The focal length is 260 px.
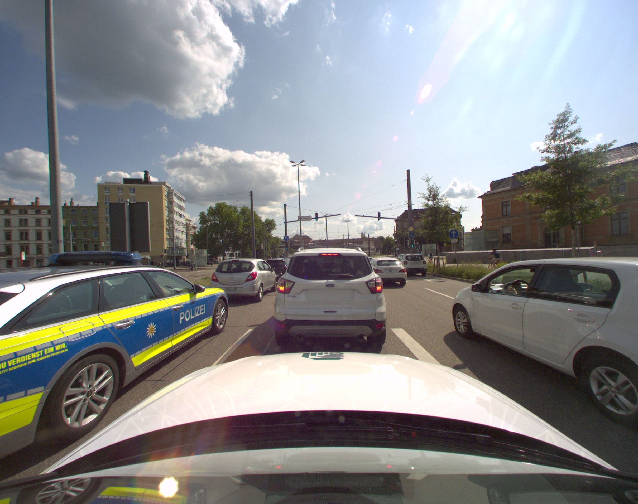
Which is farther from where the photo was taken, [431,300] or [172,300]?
[431,300]

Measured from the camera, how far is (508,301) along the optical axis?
3568mm

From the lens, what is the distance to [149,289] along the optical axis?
3.17 metres

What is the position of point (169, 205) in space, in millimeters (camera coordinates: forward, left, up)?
(75780, 44297, 13484)

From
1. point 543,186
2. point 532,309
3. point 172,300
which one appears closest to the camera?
point 532,309

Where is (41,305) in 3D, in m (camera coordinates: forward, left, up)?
(2.11, 2.29, -0.44)

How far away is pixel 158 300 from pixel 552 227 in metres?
12.2

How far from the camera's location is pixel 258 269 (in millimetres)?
8871

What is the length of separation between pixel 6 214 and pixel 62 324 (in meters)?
98.5

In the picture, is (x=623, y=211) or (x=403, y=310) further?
(x=623, y=211)

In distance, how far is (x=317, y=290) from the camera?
3712 mm

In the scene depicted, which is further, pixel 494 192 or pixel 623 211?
pixel 494 192

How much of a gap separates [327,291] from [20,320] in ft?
9.83

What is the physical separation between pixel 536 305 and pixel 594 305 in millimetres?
617

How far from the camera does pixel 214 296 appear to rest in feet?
15.7

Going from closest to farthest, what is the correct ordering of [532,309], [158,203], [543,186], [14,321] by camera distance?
[14,321], [532,309], [543,186], [158,203]

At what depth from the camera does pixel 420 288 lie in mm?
11419

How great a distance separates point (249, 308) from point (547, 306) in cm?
676

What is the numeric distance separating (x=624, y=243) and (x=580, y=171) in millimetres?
35084

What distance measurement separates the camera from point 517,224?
133ft

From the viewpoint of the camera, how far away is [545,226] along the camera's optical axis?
9509 mm

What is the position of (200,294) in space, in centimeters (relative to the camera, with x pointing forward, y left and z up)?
(441, 205, -73)

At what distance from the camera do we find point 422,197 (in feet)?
65.8
